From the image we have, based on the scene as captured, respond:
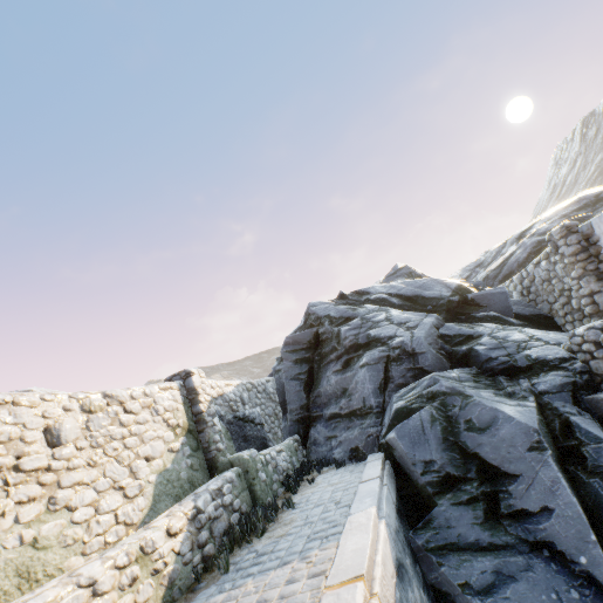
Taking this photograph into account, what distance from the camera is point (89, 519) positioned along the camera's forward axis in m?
4.61

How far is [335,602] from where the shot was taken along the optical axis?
2.83m

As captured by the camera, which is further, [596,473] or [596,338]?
[596,338]

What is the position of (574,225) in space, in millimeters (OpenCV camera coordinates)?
(5424, -1479, 7551)

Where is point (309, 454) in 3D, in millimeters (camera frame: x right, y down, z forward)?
(238, 4478, 10641)

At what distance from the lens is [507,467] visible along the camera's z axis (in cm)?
623

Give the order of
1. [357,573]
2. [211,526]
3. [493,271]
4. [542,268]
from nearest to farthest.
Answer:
[357,573] → [211,526] → [542,268] → [493,271]

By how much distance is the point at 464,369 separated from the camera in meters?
8.10

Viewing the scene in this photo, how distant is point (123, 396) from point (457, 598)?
6.30 metres

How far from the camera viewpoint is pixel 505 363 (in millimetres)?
7690

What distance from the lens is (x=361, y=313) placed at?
1091 cm

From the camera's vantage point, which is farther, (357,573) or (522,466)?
(522,466)

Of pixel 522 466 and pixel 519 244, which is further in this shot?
pixel 519 244

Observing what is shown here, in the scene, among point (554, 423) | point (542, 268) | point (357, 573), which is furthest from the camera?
point (542, 268)

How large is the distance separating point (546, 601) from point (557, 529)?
988 mm

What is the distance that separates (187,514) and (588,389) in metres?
7.32

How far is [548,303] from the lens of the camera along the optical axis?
366 inches

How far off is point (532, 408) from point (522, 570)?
2.59 m

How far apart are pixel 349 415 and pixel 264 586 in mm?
5835

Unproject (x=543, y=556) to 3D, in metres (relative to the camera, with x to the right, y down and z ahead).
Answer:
(3.72, 3.94, 5.59)

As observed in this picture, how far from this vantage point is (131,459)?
570 centimetres

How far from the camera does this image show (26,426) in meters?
4.39

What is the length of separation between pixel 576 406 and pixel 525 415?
119cm
